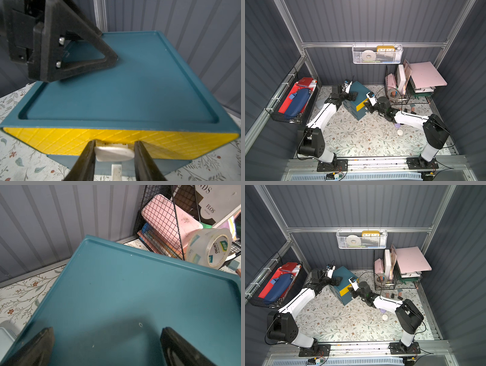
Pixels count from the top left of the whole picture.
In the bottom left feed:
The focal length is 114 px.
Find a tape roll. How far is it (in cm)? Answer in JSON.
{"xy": [209, 247], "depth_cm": 28.1}
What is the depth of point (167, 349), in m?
0.09
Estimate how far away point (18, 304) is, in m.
0.34
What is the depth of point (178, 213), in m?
0.36
